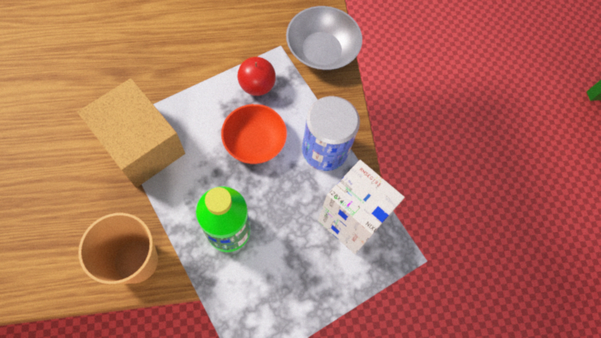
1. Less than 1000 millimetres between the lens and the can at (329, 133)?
Yes.
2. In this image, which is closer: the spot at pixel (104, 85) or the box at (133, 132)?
Comparing how far the spot at pixel (104, 85) and the box at (133, 132) are from the camera, the nearer is the box at (133, 132).
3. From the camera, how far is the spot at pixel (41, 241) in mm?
The image puts the spot at pixel (41, 241) at a depth of 673 millimetres.
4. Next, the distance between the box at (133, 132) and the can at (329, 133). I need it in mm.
Measured in 3D, the distance from the box at (133, 132) to the can at (329, 133) is 274 millimetres.
